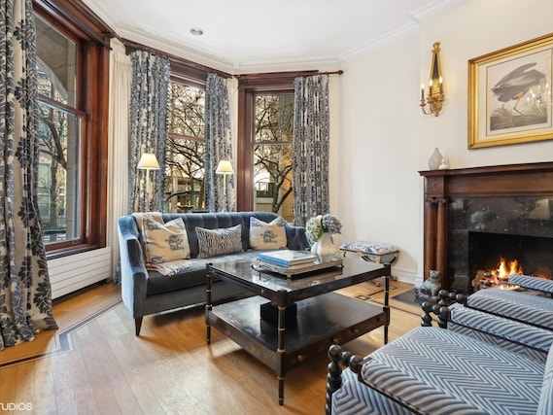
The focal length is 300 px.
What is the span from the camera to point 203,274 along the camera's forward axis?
255 centimetres

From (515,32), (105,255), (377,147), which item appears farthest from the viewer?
(377,147)

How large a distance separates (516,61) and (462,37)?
0.57 meters

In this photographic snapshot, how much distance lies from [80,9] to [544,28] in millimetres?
4198

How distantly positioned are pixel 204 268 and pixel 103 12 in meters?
3.03

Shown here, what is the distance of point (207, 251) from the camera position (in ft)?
9.80

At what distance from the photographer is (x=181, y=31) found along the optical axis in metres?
3.77

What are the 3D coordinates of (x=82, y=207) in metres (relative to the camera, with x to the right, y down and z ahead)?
(-2.20, 0.00, 3.34)

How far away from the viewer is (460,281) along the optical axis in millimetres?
3072

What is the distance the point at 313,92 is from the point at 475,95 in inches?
83.3

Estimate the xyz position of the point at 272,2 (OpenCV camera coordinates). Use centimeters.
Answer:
(-5, -218, 324)

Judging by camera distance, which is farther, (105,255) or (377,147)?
(377,147)

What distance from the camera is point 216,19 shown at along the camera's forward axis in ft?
11.6

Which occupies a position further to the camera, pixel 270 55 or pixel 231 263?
pixel 270 55

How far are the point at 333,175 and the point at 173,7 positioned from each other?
292cm

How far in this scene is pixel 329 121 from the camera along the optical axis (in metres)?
4.53

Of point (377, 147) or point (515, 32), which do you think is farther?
point (377, 147)

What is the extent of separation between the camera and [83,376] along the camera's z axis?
65.4 inches

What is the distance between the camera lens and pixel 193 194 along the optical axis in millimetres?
4508

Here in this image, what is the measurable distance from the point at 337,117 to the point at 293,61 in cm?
107

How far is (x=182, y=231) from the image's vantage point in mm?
2876

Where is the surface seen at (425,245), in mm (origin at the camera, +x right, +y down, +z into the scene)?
(1558, 398, 3268)

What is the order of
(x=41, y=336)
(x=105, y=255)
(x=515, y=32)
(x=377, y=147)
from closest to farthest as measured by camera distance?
(x=41, y=336)
(x=515, y=32)
(x=105, y=255)
(x=377, y=147)
